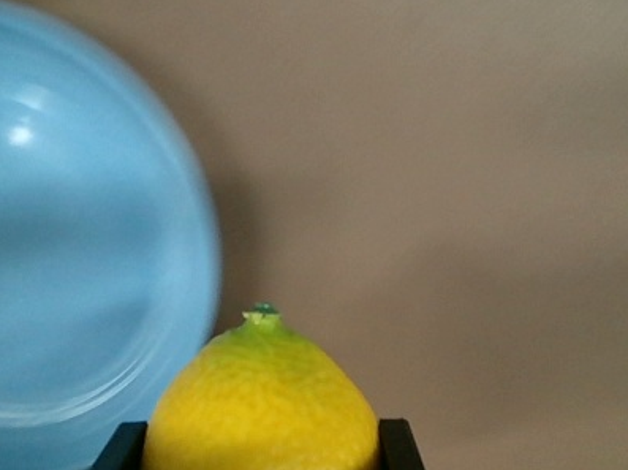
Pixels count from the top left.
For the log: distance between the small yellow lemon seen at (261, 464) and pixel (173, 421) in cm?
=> 2.4 centimetres
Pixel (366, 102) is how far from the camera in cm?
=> 24.8 centimetres
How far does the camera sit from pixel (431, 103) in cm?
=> 24.8 centimetres
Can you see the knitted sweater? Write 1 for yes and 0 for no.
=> 0
